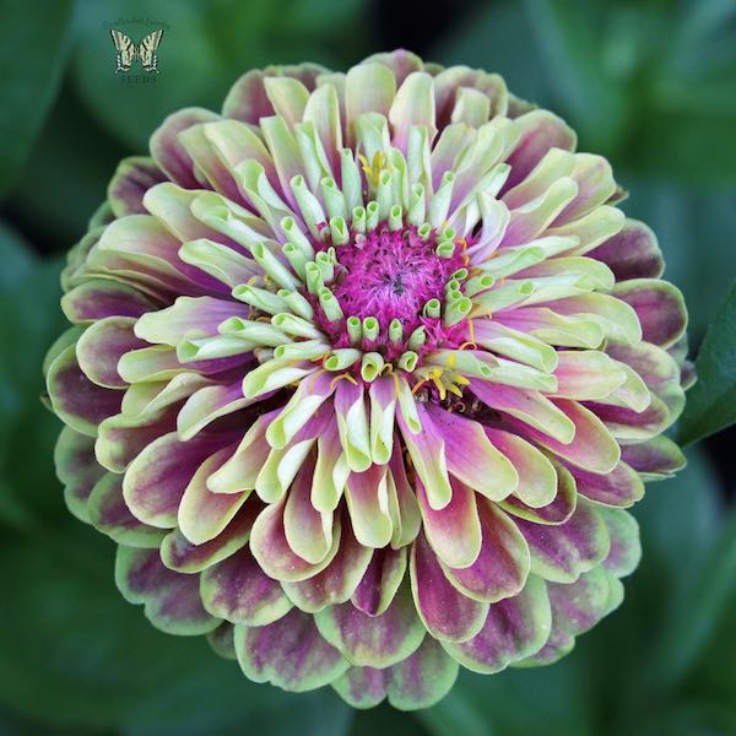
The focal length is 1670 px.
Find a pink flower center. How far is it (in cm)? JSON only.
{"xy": [395, 287], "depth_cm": 18.6}
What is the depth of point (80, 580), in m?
0.25
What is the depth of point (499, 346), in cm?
18.4
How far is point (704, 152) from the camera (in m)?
0.27
